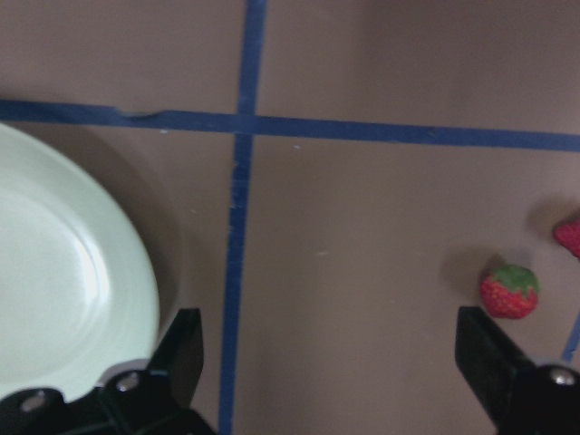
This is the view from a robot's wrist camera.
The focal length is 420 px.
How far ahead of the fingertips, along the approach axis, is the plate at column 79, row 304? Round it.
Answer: Still 7 centimeters.
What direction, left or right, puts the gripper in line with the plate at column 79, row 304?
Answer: Left, no doubt.
